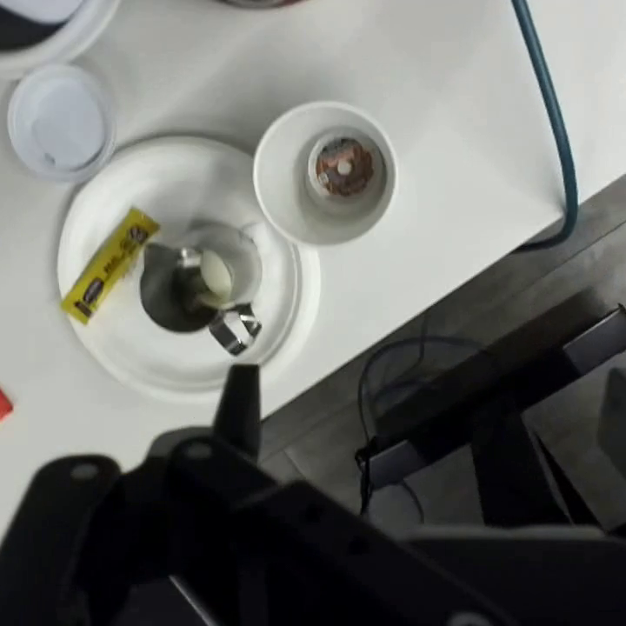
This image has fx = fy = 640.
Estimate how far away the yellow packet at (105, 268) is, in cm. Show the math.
Real size ≈ 11.0 cm
Endpoints: (69, 315), (147, 215)
Size in the image = √((147 - 69)² + (315 - 215)²) = 127 px
Depth = focal length · real size / size in the image = 640 · 11.0 / 127 = 55.4 cm
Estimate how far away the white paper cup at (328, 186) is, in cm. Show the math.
Real size ≈ 8.8 cm
Endpoints: (301, 105), (347, 242)
Size in the image = √((347 - 301)² + (242 - 105)²) = 145 px
Depth = focal length · real size / size in the image = 640 · 8.8 / 145 = 38.8 cm
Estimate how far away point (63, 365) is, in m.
0.580
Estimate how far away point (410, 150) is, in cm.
49.9
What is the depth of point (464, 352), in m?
1.354
